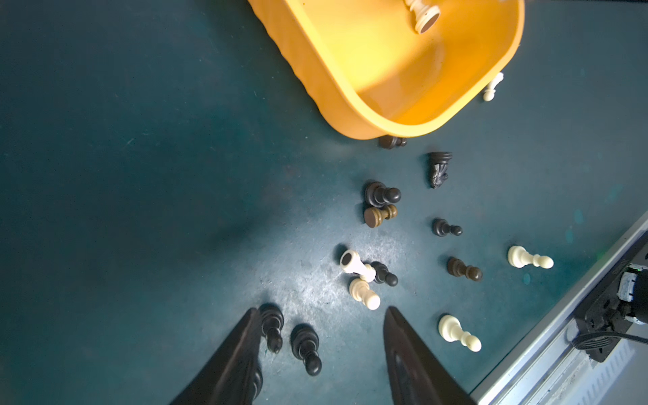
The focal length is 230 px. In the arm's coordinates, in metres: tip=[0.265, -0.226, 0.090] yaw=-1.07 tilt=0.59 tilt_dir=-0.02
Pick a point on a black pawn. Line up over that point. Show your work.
Black pawn: pixel (304, 336)
Where the gripper would land: (288, 272)
Gap right in the picture ~ 0.012 m
Gap up in the picture ~ -0.043 m
Picture right, in the arm's axes = (cos(yaw), sin(yaw)) = (cos(-1.07), sin(-1.07)) = (0.480, -0.877)
Picture up, in the arm's axes = (-sin(yaw), cos(yaw)) = (0.877, 0.480)
Move = gap right * picture right + gap up * picture up = 0.012 * (0.480, -0.877) + (-0.043) * (0.877, 0.480) = (-0.032, -0.031) m
Target = tip + move = (0.265, -0.226) + (-0.032, -0.031) = (0.233, -0.257) m
Distance to move = sqrt((-0.032)**2 + (-0.031)**2) = 0.045 m
Lined up before the move (within 0.02 m)? 0.045 >= 0.02, so no
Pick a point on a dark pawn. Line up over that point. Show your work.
Dark pawn: pixel (457, 269)
Where the gripper would land: (288, 272)
Gap right in the picture ~ 0.155 m
Gap up in the picture ~ -0.008 m
Picture right, in the arm's axes = (cos(yaw), sin(yaw)) = (cos(-1.07), sin(-1.07)) = (0.480, -0.877)
Picture up, in the arm's axes = (-sin(yaw), cos(yaw)) = (0.877, 0.480)
Move = gap right * picture right + gap up * picture up = 0.155 * (0.480, -0.877) + (-0.008) * (0.877, 0.480) = (0.067, -0.140) m
Target = tip + move = (0.265, -0.226) + (0.067, -0.140) = (0.332, -0.366) m
Distance to move = sqrt(0.067**2 + (-0.140)**2) = 0.155 m
Lined up before the move (within 0.02 m)? 0.155 >= 0.02, so no
